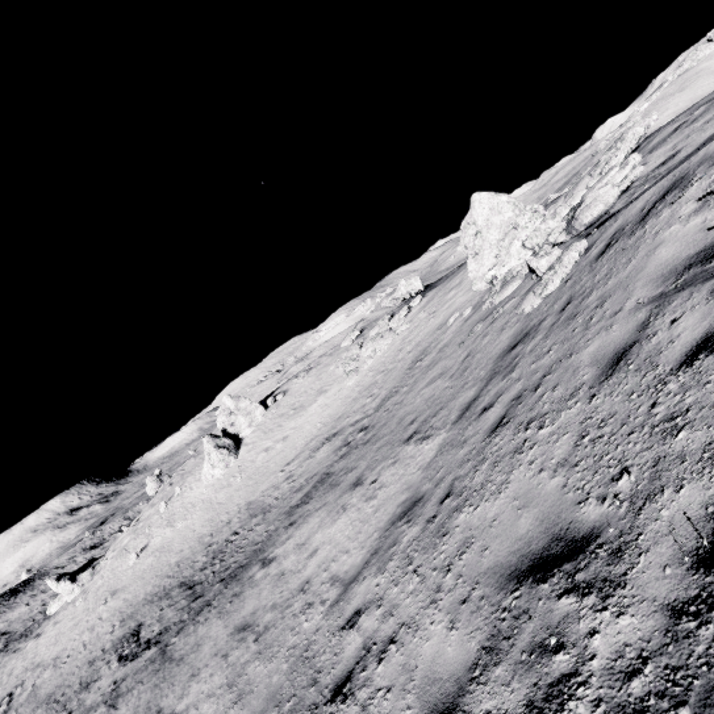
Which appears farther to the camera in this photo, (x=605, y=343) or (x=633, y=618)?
(x=605, y=343)

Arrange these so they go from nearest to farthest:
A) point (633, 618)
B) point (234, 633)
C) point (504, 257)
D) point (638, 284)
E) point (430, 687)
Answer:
point (633, 618) → point (430, 687) → point (638, 284) → point (234, 633) → point (504, 257)

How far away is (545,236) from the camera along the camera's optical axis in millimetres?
13589

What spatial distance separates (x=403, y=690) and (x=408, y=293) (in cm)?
4167

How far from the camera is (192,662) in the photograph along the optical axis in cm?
1140

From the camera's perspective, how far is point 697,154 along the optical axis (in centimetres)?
716

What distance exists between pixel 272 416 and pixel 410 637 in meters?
26.0

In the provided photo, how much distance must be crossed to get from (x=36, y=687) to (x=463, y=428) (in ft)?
82.6

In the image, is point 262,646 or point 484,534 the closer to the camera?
point 484,534

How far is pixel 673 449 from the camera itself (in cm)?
357

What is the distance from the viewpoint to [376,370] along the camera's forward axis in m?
23.0

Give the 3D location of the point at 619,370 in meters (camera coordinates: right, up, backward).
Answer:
(3.07, -0.15, -4.94)

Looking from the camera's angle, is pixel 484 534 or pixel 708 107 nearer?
pixel 484 534

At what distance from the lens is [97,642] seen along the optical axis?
20.1 metres

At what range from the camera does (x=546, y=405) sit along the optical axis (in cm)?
588

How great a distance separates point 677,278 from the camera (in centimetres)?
533

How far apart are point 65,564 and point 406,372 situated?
56768 mm

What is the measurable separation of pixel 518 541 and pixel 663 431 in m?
1.80

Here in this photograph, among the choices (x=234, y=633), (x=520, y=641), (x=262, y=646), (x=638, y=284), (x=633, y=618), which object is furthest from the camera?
(x=234, y=633)

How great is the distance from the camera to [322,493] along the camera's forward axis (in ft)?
46.9

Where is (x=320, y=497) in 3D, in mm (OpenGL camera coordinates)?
(-1231, -4675, -14179)

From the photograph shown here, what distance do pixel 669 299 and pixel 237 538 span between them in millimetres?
18364

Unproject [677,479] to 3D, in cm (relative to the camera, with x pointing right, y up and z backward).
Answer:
(252, -96, -336)
